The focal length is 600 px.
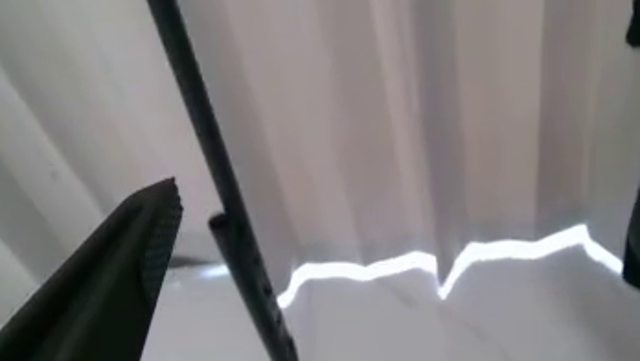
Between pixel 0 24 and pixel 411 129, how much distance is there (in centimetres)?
80.2

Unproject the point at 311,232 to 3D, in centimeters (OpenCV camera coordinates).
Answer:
(-1.8, 13.3, 150.6)

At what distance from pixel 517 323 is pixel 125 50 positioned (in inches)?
38.89

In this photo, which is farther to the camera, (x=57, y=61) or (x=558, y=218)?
(x=558, y=218)

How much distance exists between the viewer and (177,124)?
1.279 m

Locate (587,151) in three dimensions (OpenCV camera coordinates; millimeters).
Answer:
(619, -66, 1349)

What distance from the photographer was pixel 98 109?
1.263 m

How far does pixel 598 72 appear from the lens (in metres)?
1.219

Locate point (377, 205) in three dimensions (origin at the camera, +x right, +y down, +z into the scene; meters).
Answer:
(0.142, 0.062, 1.446)

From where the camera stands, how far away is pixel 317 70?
1194 mm

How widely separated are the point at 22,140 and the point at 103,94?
214mm

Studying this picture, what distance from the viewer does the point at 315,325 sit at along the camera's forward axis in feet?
4.602

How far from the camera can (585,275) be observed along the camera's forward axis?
135.0 cm

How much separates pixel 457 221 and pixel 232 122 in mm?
599

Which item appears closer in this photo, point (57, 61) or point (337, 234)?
point (57, 61)

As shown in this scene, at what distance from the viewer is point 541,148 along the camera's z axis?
1.354m

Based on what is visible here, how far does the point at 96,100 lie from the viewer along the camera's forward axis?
124.8cm

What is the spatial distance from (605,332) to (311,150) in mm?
750

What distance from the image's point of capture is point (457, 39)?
1173 mm

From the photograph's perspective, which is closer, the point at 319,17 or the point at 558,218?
the point at 319,17

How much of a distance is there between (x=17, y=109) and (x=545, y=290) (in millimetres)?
1195
